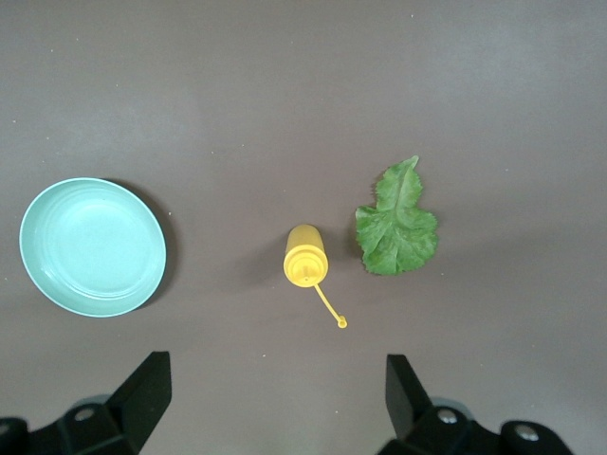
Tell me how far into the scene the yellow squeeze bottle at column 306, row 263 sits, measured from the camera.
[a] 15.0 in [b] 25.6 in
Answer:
a
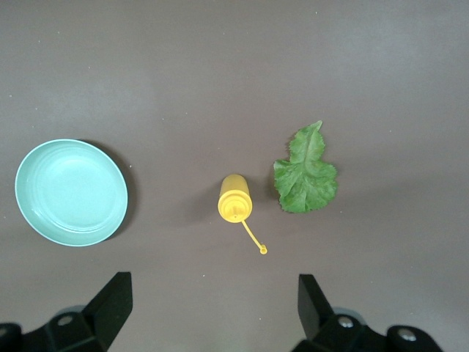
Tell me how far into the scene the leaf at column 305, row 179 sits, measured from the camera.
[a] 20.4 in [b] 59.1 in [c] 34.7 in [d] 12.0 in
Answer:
a
